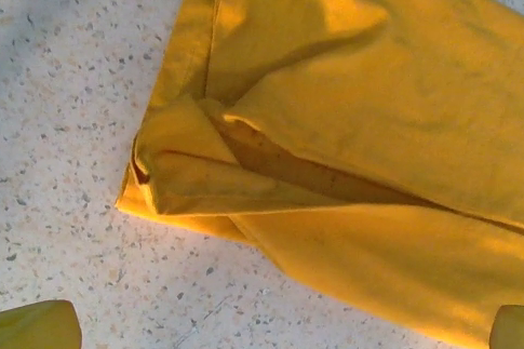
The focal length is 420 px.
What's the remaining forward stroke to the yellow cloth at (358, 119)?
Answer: 6.2 in.
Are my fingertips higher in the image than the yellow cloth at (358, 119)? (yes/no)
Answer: No.
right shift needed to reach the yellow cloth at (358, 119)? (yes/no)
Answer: Yes.
